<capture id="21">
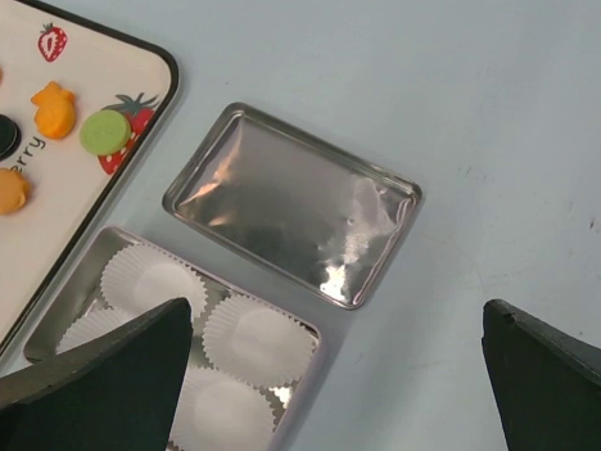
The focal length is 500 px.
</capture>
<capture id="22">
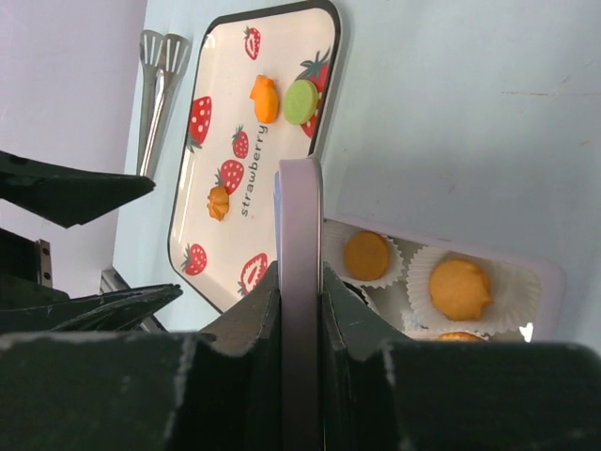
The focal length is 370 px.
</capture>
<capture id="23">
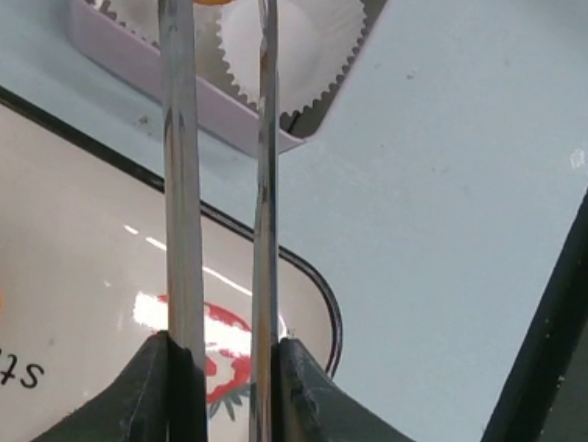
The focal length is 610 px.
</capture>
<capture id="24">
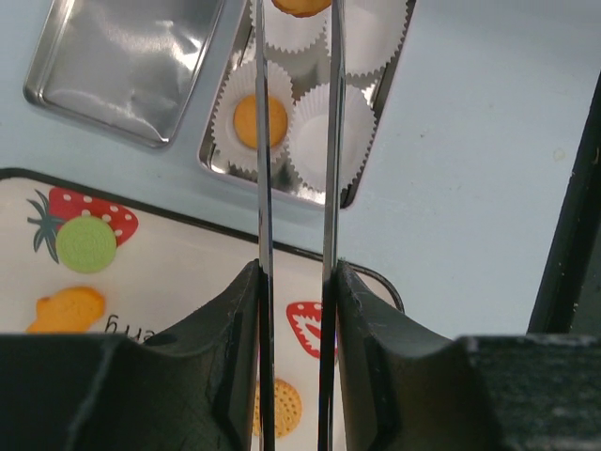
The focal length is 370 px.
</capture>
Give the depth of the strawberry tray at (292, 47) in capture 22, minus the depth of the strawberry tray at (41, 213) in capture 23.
129 mm

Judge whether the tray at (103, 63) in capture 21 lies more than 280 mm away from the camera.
yep

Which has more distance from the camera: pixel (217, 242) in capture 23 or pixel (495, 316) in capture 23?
pixel (495, 316) in capture 23

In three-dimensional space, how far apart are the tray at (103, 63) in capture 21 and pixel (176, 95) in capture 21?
85 mm

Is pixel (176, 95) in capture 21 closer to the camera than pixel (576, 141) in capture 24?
nope

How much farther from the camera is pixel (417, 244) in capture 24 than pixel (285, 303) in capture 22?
203 mm

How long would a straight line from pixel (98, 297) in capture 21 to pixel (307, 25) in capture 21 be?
310 mm

